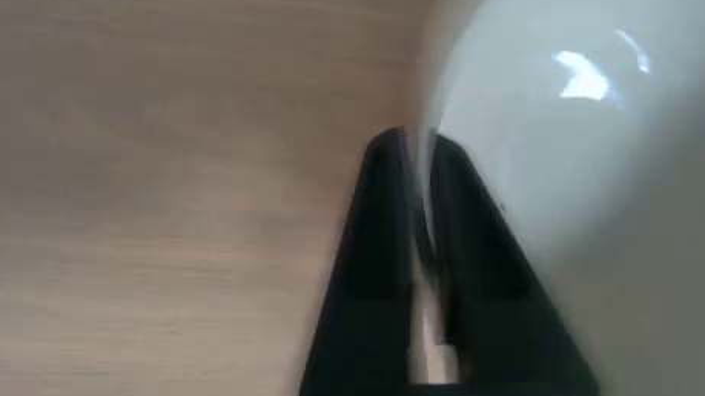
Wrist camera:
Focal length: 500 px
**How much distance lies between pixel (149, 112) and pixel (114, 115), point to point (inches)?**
I get 0.4 in.

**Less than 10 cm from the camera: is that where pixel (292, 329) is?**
no

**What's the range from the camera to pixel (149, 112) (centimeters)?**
That's 16.8 cm.

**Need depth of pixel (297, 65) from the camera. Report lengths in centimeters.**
It's roughly 17.4 cm from the lens.

